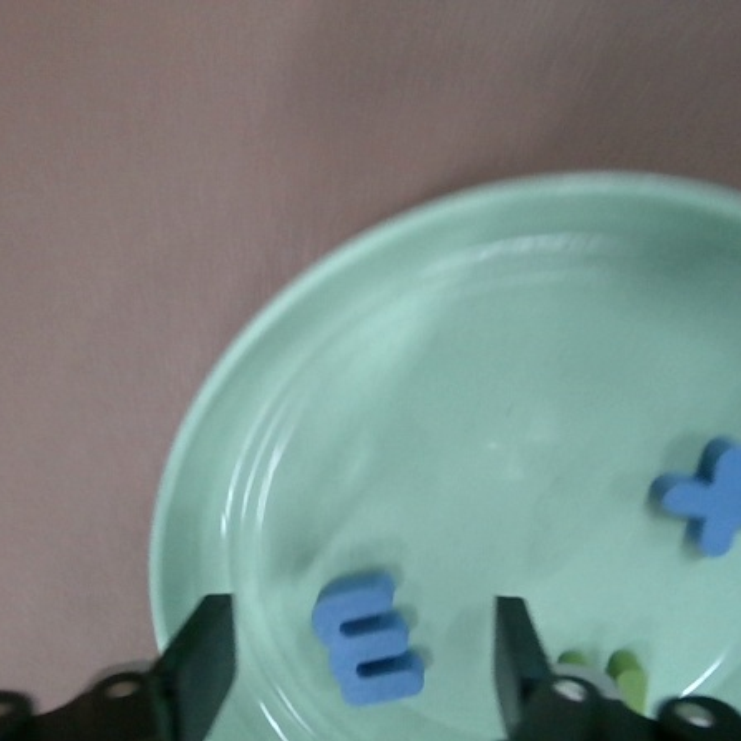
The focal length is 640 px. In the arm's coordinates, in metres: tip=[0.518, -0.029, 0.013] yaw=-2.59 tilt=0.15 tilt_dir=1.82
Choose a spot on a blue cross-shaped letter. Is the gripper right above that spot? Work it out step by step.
Blue cross-shaped letter: at (713, 498)
Going straight down, the gripper lands at: (367, 623)
Gap right in the image ≈ 0.088 m
Gap up in the image ≈ 0.038 m
Image right, in the arm's axes = (cos(yaw), sin(yaw)) = (cos(-2.59), sin(-2.59)) = (-0.852, -0.524)
Image up, in the arm's axes = (-sin(yaw), cos(yaw)) = (0.524, -0.852)
Move = gap right × image right + gap up × image up = 0.088 × (-0.852, -0.524) + 0.038 × (0.524, -0.852) = (-0.055, -0.078) m
Target = tip + move = (0.518, -0.029) + (-0.055, -0.078) = (0.463, -0.107) m
Distance to move = √((-0.055)² + (-0.078)²) = 0.095 m
Lined up (within 0.02 m)? 0.095 ≥ 0.02, so no
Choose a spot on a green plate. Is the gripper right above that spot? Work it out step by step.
Green plate: at (455, 410)
Going straight down, the gripper lands at: (367, 623)
Gap right in the image ≈ 0.024 m
Gap up in the image ≈ 0.059 m
Image right, in the arm's axes = (cos(yaw), sin(yaw)) = (cos(-2.59), sin(-2.59)) = (-0.852, -0.524)
Image up, in the arm's axes = (-sin(yaw), cos(yaw)) = (0.524, -0.852)
Move = gap right × image right + gap up × image up = 0.024 × (-0.852, -0.524) + 0.059 × (0.524, -0.852) = (0.010, -0.063) m
Target = tip + move = (0.518, -0.029) + (0.010, -0.063) = (0.528, -0.092) m
Distance to move = √(0.010² + (-0.063)²) = 0.064 m
Lined up (within 0.02 m)? 0.064 ≥ 0.02, so no
